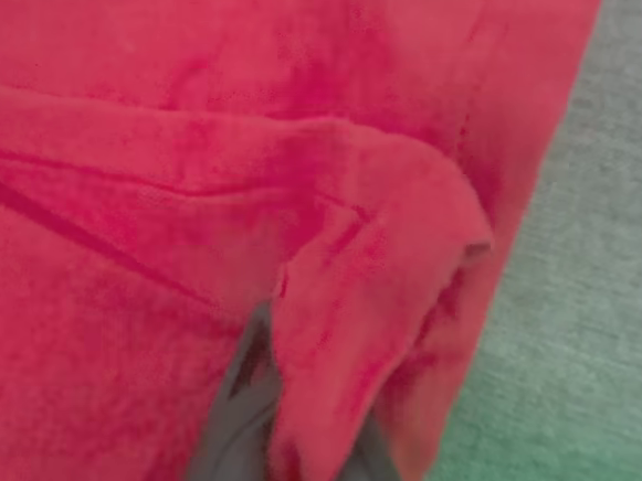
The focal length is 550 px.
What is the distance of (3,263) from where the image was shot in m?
0.098

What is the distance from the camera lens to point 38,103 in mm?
102

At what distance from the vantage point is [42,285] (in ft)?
0.317

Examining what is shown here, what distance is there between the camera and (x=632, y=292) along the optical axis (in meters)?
0.103

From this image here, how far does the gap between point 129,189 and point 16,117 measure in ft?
0.094

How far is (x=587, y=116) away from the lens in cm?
11.2

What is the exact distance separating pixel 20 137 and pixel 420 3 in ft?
0.273

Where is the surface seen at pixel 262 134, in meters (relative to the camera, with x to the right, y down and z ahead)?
(-0.011, -0.019, 0.098)

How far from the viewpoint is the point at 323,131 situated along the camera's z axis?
0.097 meters

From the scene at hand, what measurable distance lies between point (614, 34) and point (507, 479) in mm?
92

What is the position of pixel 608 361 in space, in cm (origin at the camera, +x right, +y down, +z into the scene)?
(5.0, 2.1, 10.0)

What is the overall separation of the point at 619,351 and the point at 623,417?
1.1 cm

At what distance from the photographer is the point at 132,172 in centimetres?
10.0

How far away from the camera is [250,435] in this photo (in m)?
0.069

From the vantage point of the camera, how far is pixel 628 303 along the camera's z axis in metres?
0.103

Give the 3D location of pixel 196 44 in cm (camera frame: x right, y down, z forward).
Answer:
(-2.6, -4.0, 10.9)

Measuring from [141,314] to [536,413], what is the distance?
70 mm

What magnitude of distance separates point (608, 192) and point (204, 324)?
80 mm
